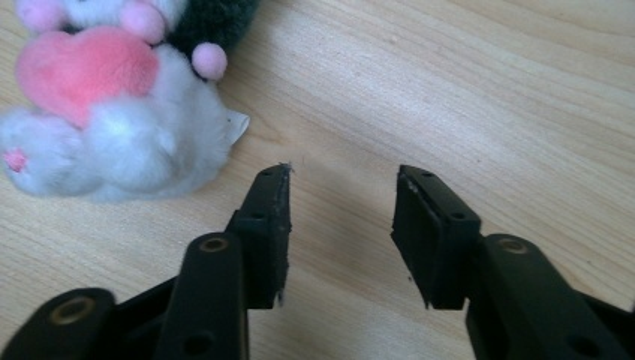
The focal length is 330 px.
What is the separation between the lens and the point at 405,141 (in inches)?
5.15

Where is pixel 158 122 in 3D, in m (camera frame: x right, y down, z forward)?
(-0.037, -0.013, 0.075)

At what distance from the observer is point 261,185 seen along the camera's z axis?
0.087m

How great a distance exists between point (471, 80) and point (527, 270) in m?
0.095

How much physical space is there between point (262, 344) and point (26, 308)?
8.7 centimetres

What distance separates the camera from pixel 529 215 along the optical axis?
0.438 feet

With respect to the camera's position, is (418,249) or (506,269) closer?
(506,269)

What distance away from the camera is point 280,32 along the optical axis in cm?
12.9

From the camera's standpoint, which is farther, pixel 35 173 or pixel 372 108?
pixel 372 108

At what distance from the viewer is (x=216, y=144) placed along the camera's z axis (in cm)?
9.8

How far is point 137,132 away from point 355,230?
0.084 meters

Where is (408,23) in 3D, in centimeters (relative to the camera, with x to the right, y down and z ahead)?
(3.7, -6.4, 13.2)

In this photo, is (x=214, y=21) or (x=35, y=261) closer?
(x=214, y=21)

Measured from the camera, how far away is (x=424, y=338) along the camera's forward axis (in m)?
0.129

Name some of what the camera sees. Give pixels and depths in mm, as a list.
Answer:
- plush doll (113, 113): 71 mm

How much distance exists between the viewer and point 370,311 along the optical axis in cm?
12.7

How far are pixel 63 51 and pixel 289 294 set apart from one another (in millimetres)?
101

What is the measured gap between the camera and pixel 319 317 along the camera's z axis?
0.126 m
